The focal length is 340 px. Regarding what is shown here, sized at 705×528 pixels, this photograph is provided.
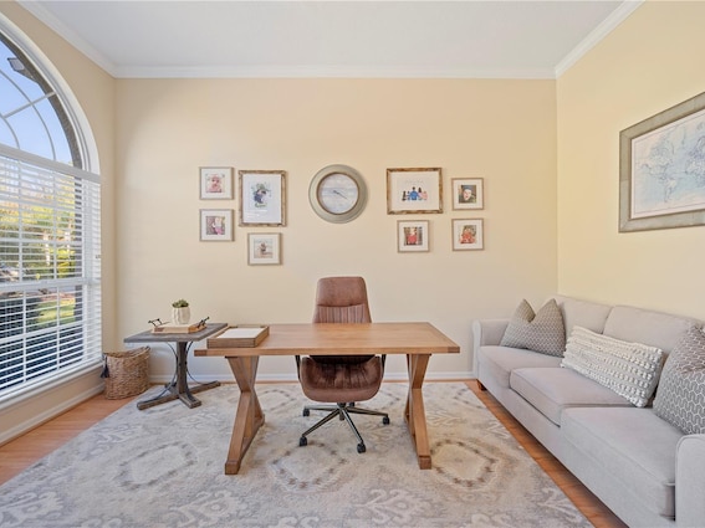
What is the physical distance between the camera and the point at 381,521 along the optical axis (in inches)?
62.9

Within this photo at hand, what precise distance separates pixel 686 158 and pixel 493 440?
2210 mm

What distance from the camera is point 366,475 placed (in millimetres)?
1934

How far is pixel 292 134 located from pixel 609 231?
3039 mm

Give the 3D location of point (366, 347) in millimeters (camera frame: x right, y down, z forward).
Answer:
(75, 449, 1807)

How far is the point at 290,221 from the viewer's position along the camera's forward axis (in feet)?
11.4

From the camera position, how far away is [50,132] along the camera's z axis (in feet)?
9.32

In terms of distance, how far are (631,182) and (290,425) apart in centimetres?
318

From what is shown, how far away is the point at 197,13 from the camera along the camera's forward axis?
2634 millimetres

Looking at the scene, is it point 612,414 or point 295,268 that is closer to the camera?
point 612,414

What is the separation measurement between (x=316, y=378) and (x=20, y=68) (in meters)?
3.28

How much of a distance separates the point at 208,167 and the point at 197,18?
4.14 ft

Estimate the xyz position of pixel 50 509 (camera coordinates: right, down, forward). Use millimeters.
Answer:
(-1519, 1239, 1708)

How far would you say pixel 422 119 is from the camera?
3461 millimetres

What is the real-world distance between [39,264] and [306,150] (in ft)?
8.00

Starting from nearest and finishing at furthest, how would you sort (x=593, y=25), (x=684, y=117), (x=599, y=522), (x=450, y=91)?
(x=599, y=522) → (x=684, y=117) → (x=593, y=25) → (x=450, y=91)

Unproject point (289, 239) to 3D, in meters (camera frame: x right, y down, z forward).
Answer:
(-0.65, -0.26, 3.47)

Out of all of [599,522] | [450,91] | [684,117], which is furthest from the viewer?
[450,91]

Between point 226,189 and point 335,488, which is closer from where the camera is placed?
point 335,488

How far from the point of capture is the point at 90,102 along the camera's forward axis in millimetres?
3133

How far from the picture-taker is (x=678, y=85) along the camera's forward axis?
216cm

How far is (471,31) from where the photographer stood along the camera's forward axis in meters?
2.83

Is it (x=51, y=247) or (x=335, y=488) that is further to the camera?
(x=51, y=247)
